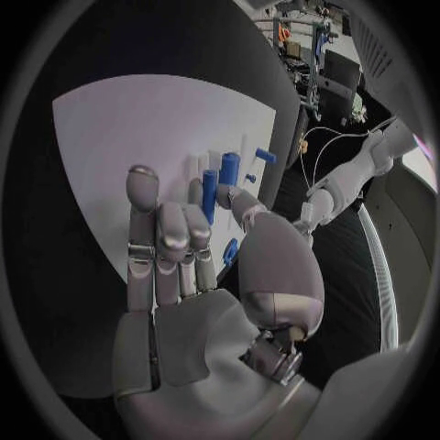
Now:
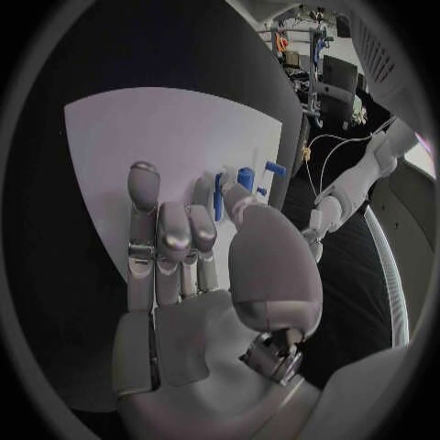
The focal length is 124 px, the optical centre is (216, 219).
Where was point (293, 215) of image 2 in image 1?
[285, 206]
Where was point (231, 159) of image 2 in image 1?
[218, 146]
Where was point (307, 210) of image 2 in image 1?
[299, 201]
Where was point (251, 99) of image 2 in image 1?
[244, 87]
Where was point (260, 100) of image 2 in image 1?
[254, 88]
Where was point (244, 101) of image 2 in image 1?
[236, 88]
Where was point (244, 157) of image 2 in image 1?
[234, 143]
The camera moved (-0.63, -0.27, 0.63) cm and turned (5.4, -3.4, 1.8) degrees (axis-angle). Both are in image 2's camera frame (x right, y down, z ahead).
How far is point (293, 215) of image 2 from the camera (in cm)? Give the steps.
Same point in image 1: (285, 206)
Lens distortion: too large to triangulate
Depth by eye ≈ 150.3 cm
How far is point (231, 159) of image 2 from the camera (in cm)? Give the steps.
Same point in image 1: (218, 146)
Lens distortion: too large to triangulate
Depth by eye ≈ 16.1 cm
